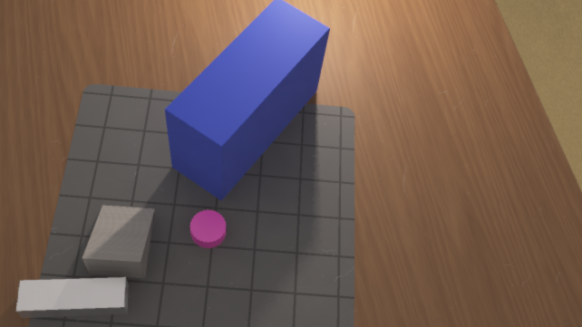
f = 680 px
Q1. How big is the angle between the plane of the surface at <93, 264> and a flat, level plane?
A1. approximately 90°

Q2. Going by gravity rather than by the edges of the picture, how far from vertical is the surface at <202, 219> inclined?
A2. approximately 90°

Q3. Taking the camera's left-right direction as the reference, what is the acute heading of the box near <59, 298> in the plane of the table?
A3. approximately 4°

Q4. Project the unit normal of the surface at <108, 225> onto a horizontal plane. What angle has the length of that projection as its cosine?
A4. approximately 60°

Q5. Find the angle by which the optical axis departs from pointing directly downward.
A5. approximately 31°

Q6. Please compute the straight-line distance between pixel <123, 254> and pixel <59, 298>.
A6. approximately 9.2cm

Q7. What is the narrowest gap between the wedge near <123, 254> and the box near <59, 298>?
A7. approximately 1.0cm

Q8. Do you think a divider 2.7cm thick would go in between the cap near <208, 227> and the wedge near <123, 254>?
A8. yes

